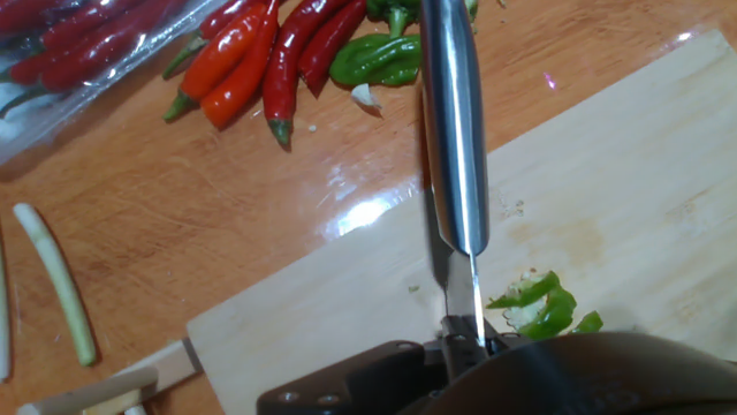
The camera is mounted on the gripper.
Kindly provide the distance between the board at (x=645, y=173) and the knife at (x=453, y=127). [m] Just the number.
0.15
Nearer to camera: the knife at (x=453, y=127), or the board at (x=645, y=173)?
knife
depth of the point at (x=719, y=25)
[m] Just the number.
0.31
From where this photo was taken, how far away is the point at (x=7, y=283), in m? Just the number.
0.29
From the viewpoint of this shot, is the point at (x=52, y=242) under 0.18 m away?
No.
